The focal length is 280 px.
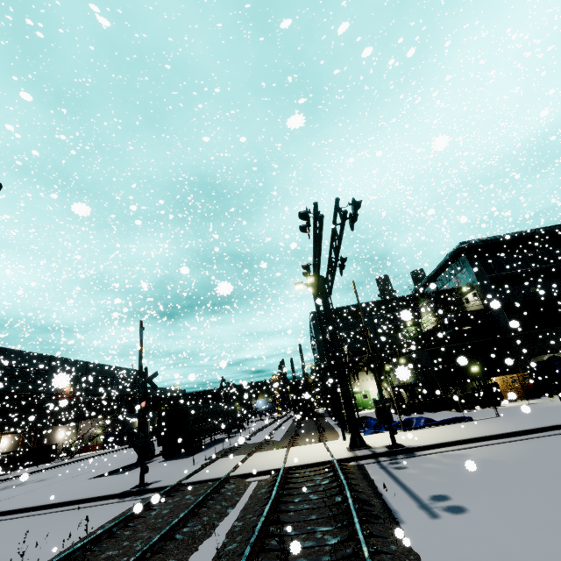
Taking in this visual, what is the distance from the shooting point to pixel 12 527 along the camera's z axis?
1050 centimetres

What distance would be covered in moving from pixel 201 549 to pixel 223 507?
2.53 meters

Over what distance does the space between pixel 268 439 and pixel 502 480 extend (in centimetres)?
1744

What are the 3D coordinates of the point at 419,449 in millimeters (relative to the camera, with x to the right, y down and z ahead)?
(5696, 6918, 11500)

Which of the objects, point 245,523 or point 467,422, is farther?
point 467,422

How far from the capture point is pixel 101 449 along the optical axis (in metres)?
46.5

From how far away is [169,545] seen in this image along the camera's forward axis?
6.46 metres

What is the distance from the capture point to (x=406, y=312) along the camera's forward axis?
182 inches

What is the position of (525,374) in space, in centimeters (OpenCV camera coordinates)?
(2096, 806, 2400)

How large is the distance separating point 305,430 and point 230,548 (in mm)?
19861

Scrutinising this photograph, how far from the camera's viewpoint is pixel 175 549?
6.31 metres

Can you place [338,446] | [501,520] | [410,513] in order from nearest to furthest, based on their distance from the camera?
[501,520] → [410,513] → [338,446]

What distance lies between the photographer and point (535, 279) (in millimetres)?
27266

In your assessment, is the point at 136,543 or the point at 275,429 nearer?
the point at 136,543

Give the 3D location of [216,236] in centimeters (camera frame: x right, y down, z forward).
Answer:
(-187, -128, 813)

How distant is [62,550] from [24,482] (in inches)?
910

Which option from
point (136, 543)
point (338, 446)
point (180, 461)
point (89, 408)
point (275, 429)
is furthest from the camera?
point (89, 408)

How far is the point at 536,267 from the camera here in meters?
27.7

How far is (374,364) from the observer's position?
12.8 meters

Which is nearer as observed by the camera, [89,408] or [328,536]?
[328,536]

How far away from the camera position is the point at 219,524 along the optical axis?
752cm

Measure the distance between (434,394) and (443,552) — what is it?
74.3 ft

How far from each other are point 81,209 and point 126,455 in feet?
128
